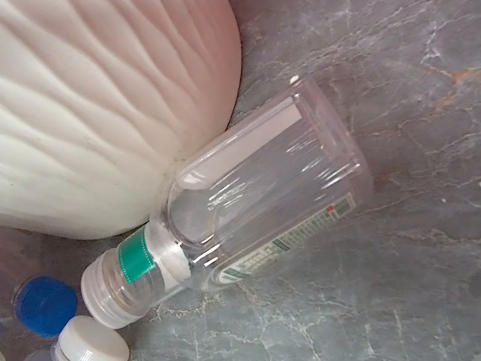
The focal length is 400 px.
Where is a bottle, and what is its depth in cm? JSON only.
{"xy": [280, 176], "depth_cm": 18.4}
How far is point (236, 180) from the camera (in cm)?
19.4
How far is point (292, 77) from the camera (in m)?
0.258
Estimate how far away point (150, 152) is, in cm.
21.6
